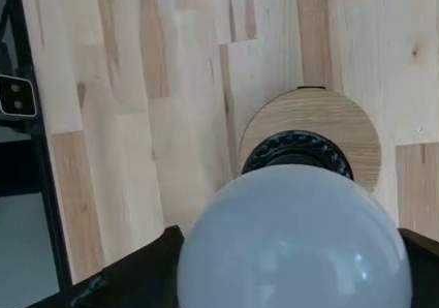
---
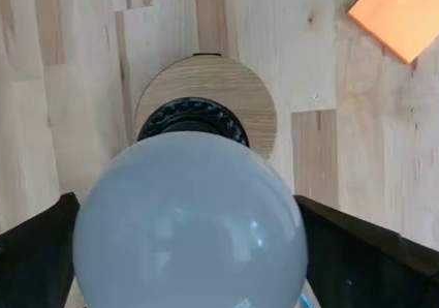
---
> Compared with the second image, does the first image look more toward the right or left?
Left
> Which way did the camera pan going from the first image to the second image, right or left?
Right
